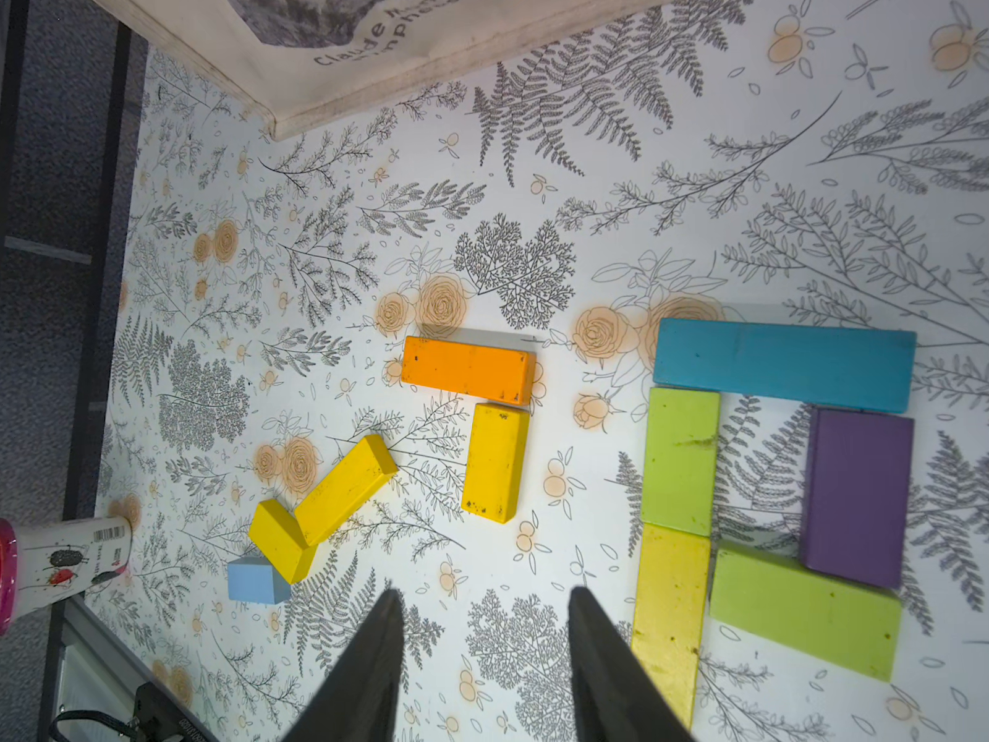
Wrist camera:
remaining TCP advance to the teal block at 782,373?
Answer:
9.4 centimetres or so.
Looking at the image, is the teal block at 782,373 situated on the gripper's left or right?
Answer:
Right!
